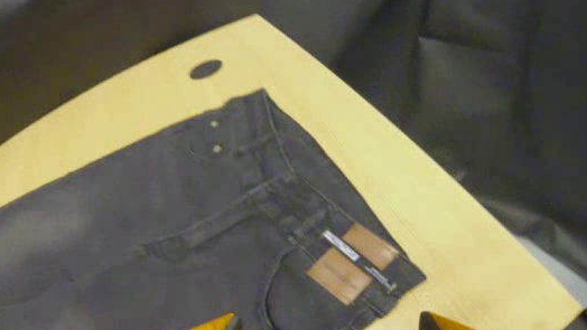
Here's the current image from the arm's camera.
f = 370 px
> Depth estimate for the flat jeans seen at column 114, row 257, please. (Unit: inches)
~11.9 inches
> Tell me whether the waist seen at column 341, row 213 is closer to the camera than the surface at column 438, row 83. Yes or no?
Yes
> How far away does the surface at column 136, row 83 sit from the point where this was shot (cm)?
~53.4 centimetres
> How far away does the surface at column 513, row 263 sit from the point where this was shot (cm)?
~22.6 centimetres
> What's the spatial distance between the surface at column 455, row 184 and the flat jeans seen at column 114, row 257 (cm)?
~32.0 centimetres
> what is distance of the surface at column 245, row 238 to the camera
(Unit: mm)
~289 millimetres
